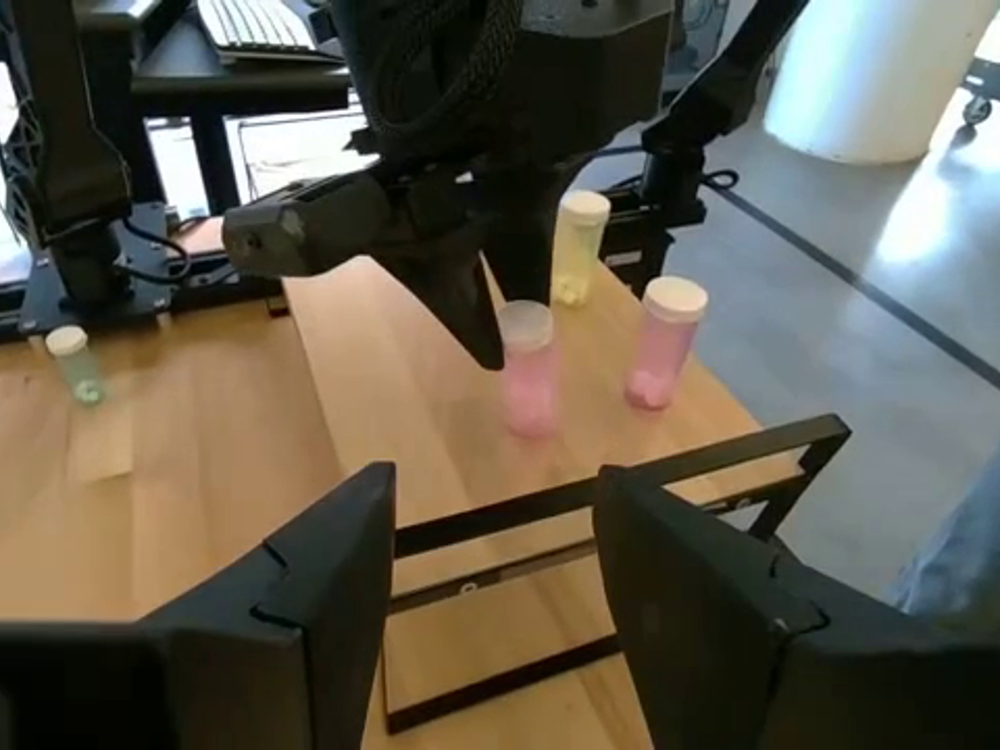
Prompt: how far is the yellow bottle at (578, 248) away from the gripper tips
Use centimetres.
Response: 28.7 cm

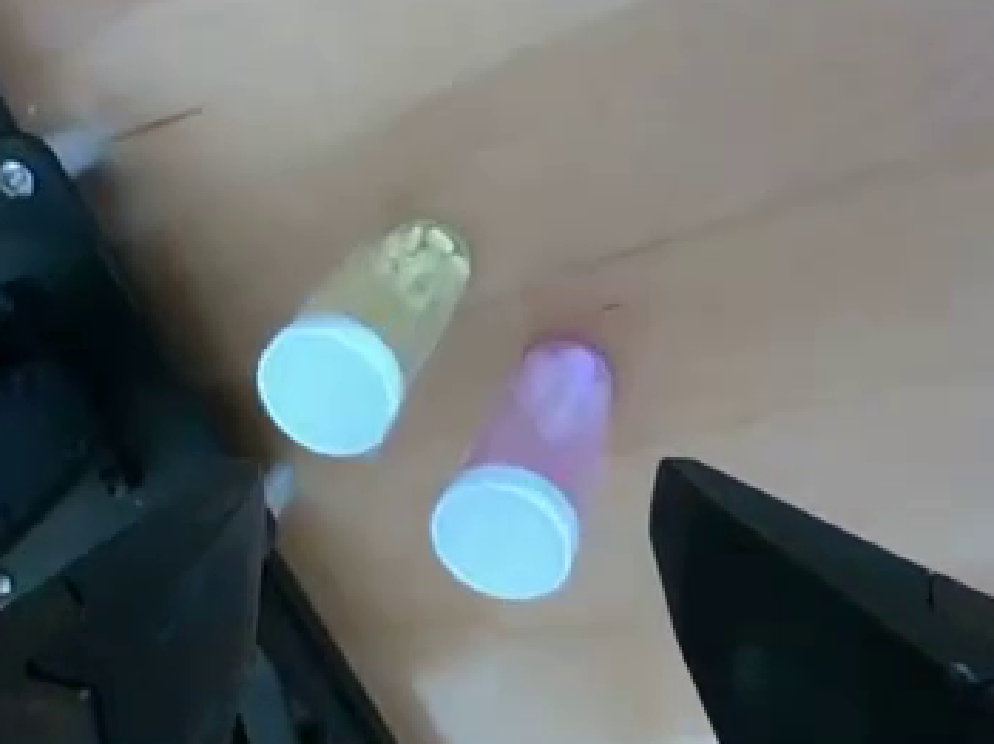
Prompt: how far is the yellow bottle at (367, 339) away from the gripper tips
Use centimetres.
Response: 5.8 cm

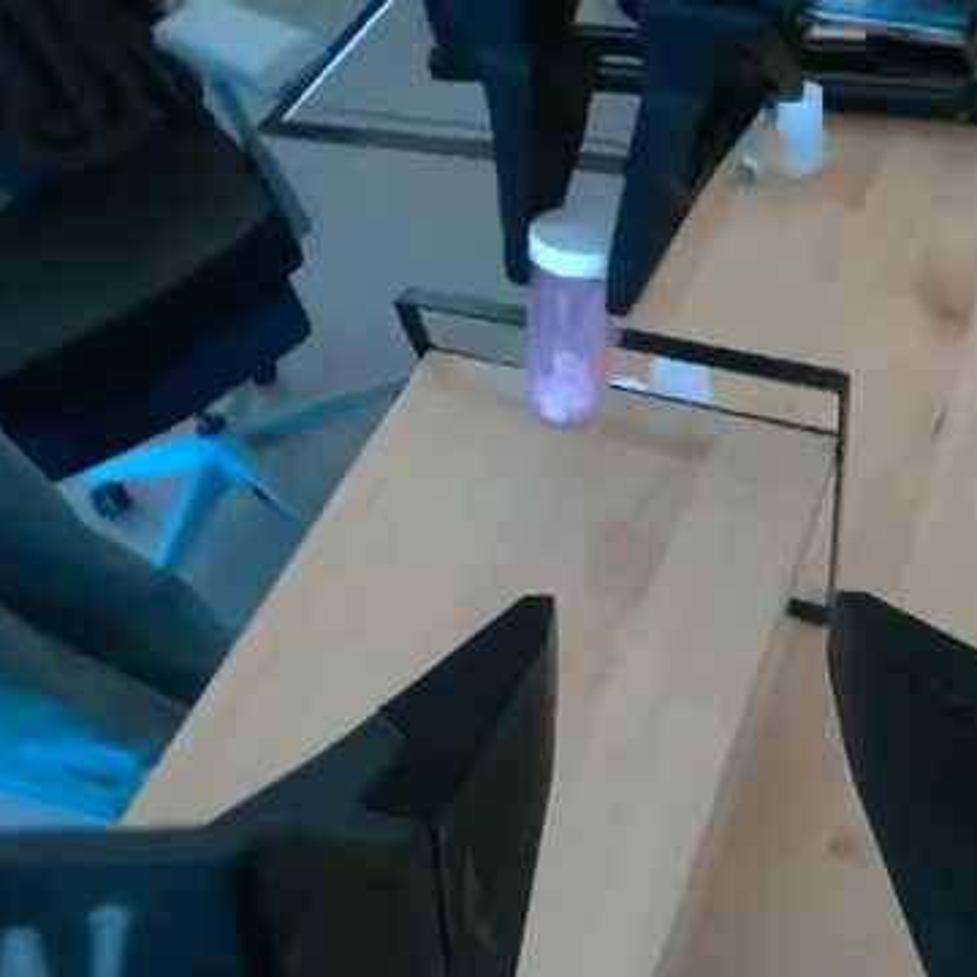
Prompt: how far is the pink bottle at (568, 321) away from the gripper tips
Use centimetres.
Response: 15.7 cm

